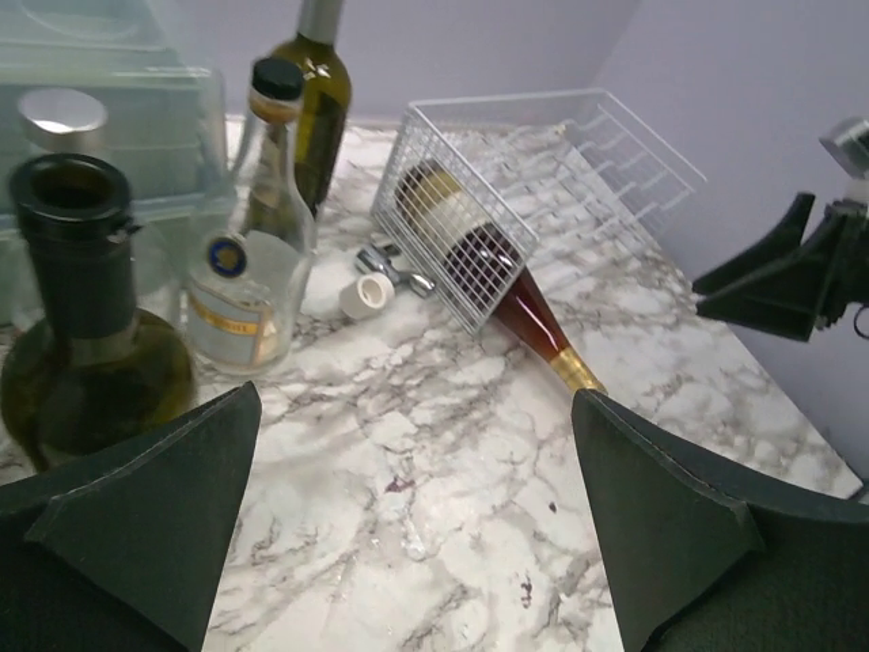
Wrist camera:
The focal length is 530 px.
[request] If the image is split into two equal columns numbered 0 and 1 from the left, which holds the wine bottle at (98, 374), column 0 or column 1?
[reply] Column 0.
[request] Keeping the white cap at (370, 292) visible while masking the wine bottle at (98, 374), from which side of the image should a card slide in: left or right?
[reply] Left.
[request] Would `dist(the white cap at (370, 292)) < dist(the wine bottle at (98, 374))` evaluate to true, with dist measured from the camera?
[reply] No.
